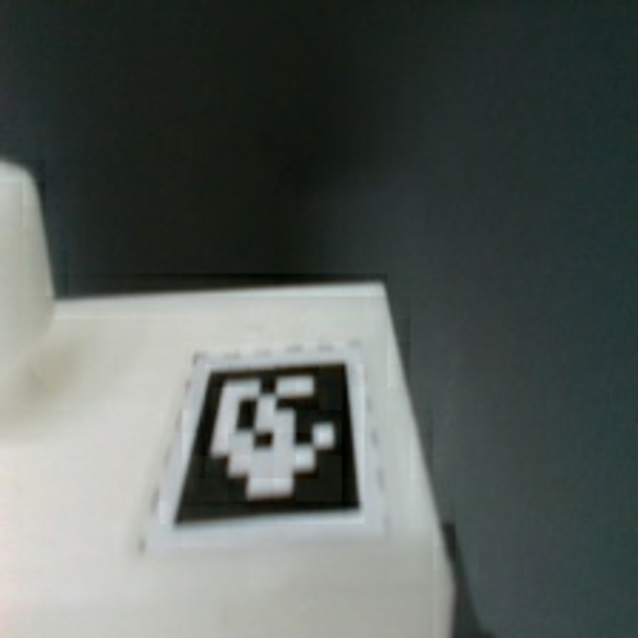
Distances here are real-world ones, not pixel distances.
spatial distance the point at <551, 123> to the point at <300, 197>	3 inches
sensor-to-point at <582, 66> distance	5 inches
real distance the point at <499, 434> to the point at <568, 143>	2 inches
